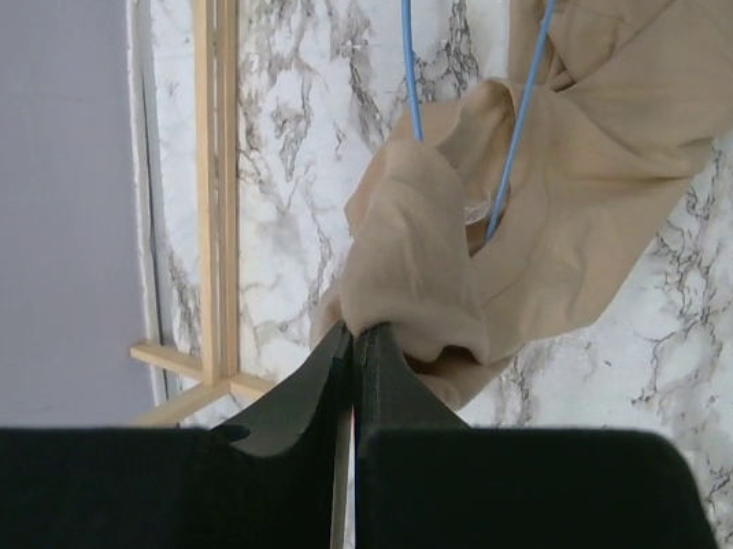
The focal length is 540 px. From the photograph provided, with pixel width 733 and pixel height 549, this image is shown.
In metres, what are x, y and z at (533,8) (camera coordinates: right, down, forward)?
(0.113, -0.180, 0.355)

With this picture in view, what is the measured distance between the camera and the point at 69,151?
535 millimetres

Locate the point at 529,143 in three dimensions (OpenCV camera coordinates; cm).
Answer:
(10.1, -8.1, 32.6)

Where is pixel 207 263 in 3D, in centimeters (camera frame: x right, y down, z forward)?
(-15.2, -1.1, 51.9)

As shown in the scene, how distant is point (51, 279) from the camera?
21.16 inches

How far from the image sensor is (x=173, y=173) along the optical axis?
573mm

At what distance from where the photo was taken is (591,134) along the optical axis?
12.79 inches

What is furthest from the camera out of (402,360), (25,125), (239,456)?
(25,125)

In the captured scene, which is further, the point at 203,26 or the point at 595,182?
the point at 203,26

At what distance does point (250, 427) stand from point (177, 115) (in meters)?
0.541

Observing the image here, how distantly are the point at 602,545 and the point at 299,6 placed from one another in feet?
1.660

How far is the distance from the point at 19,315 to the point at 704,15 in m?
0.599

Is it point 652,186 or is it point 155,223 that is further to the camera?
point 155,223

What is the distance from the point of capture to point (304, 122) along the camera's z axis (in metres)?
0.487

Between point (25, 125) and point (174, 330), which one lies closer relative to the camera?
point (25, 125)

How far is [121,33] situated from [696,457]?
2.171ft

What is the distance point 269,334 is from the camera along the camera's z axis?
0.561 m

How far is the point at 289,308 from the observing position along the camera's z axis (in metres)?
0.542

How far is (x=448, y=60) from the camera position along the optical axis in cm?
41.6

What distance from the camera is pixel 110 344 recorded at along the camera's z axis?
2.006ft

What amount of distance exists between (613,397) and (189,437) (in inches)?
17.46

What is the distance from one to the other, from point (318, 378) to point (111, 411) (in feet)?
2.017

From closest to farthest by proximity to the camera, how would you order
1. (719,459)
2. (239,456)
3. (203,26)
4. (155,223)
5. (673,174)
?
(239,456) < (673,174) < (719,459) < (203,26) < (155,223)
